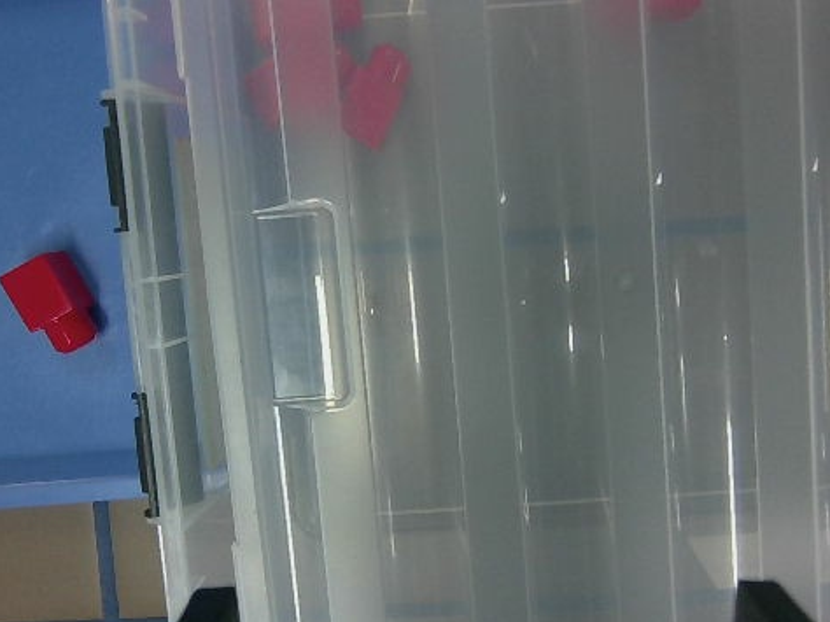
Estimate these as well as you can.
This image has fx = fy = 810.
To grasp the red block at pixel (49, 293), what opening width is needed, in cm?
3.9 centimetres.
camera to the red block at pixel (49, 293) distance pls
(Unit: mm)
471 millimetres.
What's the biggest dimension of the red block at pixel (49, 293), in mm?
57 millimetres.
